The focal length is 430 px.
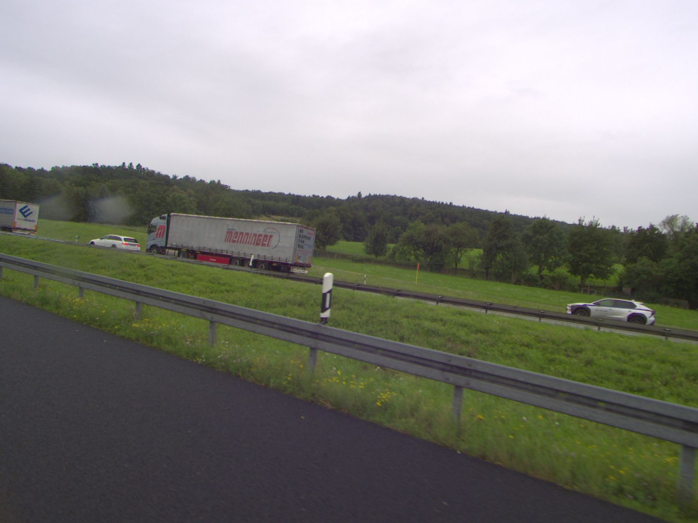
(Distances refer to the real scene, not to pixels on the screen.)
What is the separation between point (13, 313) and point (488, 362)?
335 inches

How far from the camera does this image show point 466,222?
220 feet

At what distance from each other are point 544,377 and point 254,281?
9682 mm

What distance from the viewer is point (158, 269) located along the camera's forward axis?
15.4m

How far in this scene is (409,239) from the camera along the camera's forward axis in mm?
65771

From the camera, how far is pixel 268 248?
33790mm

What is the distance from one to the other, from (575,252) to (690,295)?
16883 mm

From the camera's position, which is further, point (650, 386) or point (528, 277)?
point (528, 277)

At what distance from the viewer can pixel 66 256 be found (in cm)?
1770

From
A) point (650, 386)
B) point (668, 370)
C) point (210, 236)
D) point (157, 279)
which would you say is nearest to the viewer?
point (650, 386)

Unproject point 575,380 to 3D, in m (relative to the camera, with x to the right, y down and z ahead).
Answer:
(3.80, 1.92, 6.99)

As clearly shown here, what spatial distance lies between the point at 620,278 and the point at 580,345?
7776cm

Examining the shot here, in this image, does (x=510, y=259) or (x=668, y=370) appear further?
(x=510, y=259)

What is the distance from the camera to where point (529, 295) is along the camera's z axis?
48161 mm

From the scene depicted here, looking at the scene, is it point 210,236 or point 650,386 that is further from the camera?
point 210,236

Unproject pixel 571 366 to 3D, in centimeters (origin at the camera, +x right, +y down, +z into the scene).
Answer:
(394, 180, 741)

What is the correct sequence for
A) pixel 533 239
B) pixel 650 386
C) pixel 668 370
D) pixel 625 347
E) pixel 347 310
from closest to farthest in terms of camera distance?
1. pixel 650 386
2. pixel 668 370
3. pixel 625 347
4. pixel 347 310
5. pixel 533 239

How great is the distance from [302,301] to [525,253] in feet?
190

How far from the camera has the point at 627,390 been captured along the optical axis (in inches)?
262

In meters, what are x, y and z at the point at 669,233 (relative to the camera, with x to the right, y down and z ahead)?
(52.30, -4.37, 67.76)

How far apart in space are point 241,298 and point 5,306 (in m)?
4.83

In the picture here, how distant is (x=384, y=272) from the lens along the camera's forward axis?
5576 centimetres

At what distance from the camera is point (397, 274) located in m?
55.2
